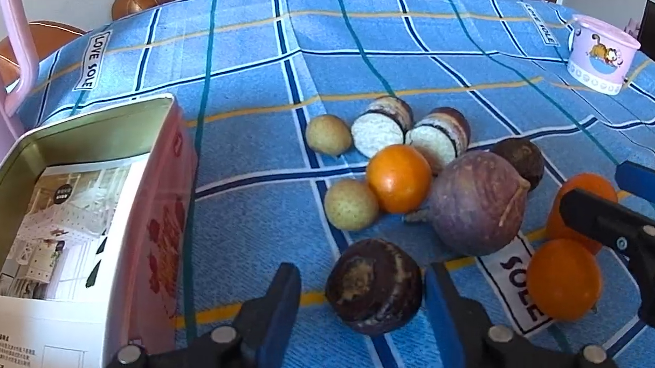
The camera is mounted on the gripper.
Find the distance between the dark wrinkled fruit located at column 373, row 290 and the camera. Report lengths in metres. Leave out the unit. 0.11
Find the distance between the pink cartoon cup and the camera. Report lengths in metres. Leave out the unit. 0.30
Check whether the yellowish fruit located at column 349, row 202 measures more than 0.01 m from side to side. yes
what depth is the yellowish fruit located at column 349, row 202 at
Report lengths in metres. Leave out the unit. 0.15
